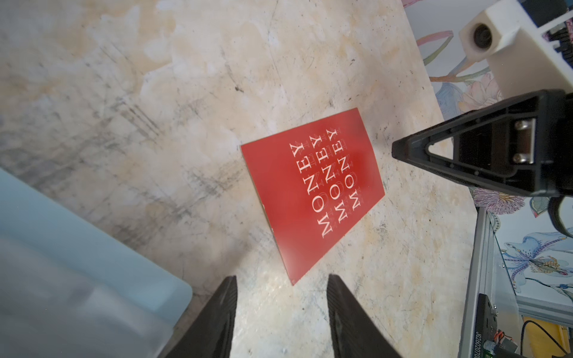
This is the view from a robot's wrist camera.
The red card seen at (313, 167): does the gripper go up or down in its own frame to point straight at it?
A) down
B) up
B
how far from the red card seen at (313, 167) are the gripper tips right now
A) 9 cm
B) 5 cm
A
